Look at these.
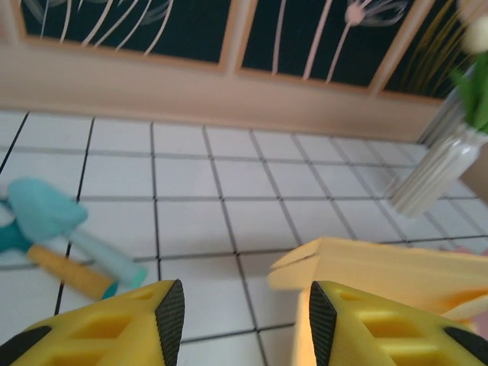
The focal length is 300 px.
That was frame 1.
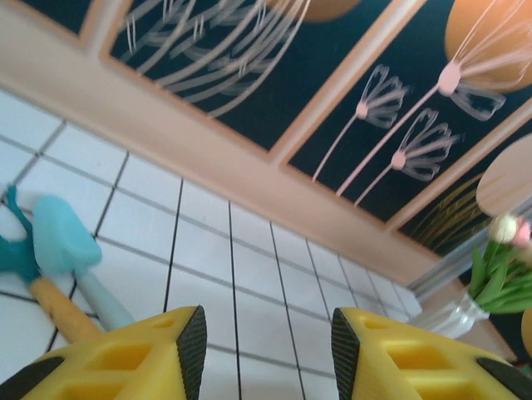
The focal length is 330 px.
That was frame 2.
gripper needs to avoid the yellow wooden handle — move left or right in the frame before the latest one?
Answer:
right
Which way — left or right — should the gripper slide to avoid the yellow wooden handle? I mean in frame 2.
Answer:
right
